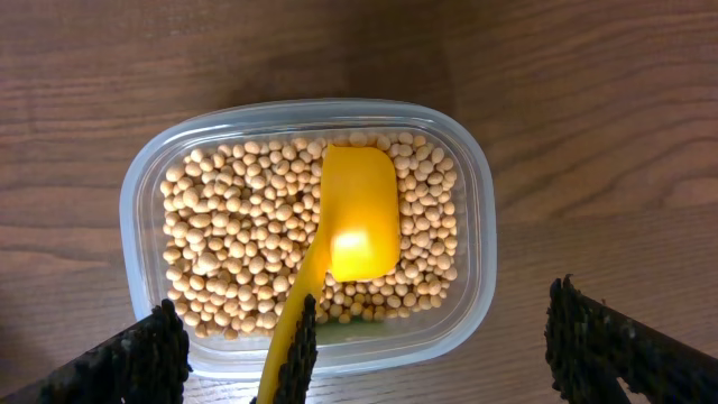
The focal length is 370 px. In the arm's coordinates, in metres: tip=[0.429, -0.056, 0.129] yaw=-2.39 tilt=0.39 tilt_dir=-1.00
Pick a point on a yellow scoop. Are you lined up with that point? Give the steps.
Yellow scoop: pixel (355, 245)
Spot straight below the gripper: (345, 274)
Offset right in the picture ~ 0.004 m
Offset up in the picture ~ 0.014 m
Picture right, in the arm's axes = (cos(yaw), sin(yaw)) = (cos(-2.39), sin(-2.39)) = (-0.731, -0.683)
Picture up, in the arm's axes = (-sin(yaw), cos(yaw)) = (0.683, -0.731)
Move = offset right * picture right + offset up * picture up = 0.004 * (-0.731, -0.683) + 0.014 * (0.683, -0.731) = (0.007, -0.013) m
Target = tip + move = (0.429, -0.056) + (0.007, -0.013) = (0.436, -0.069) m
Length of the move = sqrt(0.007**2 + (-0.013)**2) = 0.015 m
Lined up (within 0.02 m)? 0.015 < 0.02, so yes
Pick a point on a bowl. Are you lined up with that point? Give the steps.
Bowl: pixel (362, 347)
Spot straight below the gripper: (345, 274)
Offset right in the picture ~ 0.009 m
Offset up in the picture ~ -0.036 m
Picture right, in the arm's axes = (cos(yaw), sin(yaw)) = (cos(-2.39), sin(-2.39)) = (-0.731, -0.683)
Picture up, in the arm's axes = (-sin(yaw), cos(yaw)) = (0.683, -0.731)
Move = offset right * picture right + offset up * picture up = 0.009 * (-0.731, -0.683) + (-0.036) * (0.683, -0.731) = (-0.031, 0.020) m
Target = tip + move = (0.429, -0.056) + (-0.031, 0.020) = (0.398, -0.036) m
Length of the move = sqrt((-0.031)**2 + 0.020**2) = 0.037 m
Lined up (within 0.02 m)? 0.037 >= 0.02, so no
